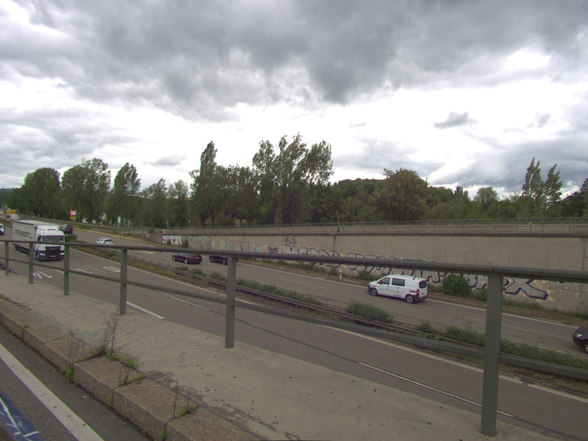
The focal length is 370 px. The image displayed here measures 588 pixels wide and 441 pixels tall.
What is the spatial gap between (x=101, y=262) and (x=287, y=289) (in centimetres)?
2548

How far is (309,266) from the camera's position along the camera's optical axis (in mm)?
42816

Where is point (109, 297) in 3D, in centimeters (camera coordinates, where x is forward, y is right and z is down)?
(2686, -1358, 550)

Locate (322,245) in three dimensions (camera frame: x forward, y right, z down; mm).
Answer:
(42069, 3226, 2815)

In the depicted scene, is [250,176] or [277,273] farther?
[250,176]

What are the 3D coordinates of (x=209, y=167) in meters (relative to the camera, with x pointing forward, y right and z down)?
(72.24, -16.72, -10.27)

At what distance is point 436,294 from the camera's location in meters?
27.7

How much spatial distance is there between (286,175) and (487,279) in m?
37.3

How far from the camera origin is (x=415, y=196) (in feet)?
155

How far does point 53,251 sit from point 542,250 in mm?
50372

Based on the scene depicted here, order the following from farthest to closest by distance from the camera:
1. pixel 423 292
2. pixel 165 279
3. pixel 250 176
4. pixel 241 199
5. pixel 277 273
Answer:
1. pixel 250 176
2. pixel 241 199
3. pixel 277 273
4. pixel 165 279
5. pixel 423 292

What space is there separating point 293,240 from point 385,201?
40.2 feet

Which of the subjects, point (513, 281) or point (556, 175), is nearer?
point (513, 281)

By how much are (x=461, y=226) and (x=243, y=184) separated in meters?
37.3

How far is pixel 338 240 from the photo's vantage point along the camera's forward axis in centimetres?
4068

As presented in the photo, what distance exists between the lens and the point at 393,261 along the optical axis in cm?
3628

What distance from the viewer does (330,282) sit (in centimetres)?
3753

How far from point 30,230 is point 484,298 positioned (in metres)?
50.5

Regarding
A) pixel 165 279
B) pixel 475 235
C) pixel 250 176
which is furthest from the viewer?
pixel 250 176

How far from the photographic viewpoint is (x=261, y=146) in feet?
219

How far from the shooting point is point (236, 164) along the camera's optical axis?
67762mm

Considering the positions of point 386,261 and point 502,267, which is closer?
point 502,267

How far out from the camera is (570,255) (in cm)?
2703
